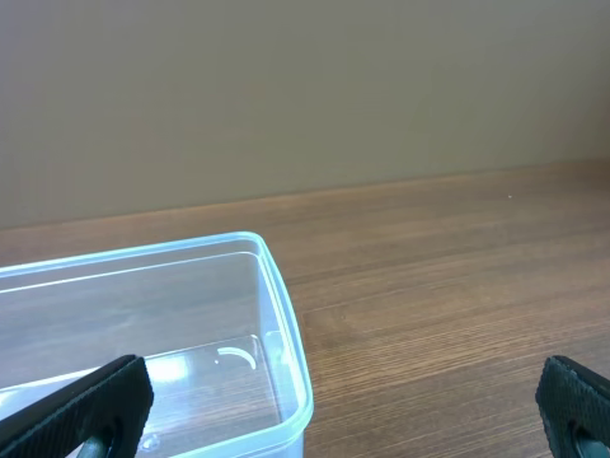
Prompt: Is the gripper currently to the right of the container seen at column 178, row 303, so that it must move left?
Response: yes

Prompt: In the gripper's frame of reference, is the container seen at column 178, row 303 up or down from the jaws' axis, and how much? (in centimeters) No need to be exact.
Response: down: 12 cm

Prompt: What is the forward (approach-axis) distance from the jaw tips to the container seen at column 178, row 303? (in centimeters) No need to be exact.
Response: about 19 cm

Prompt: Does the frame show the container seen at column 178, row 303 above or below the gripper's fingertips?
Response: above

